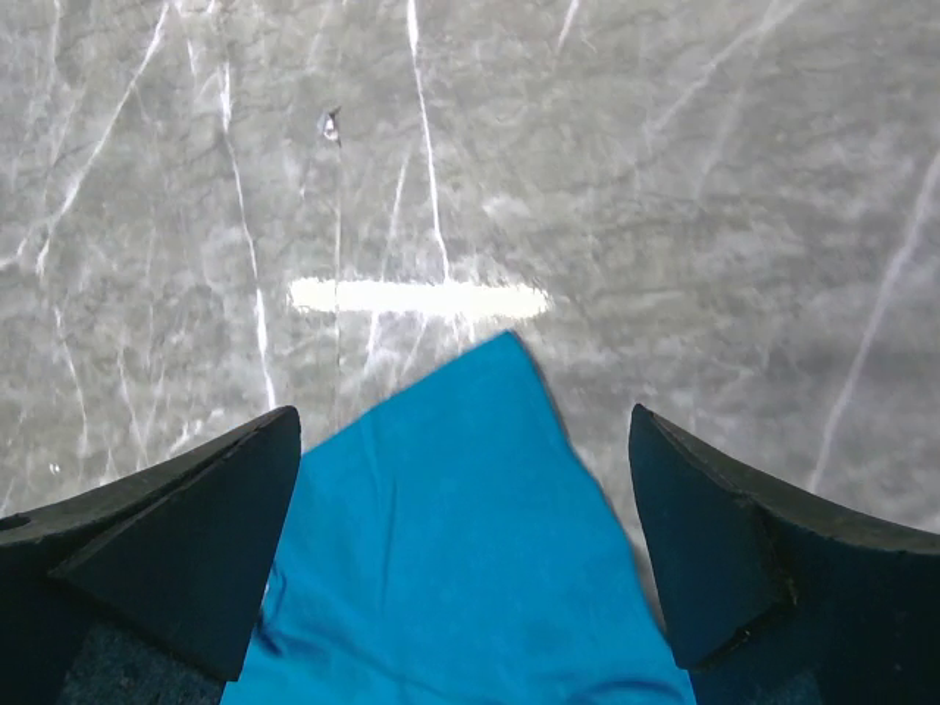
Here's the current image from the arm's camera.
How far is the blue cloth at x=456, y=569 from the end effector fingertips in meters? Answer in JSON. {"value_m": 0.145}
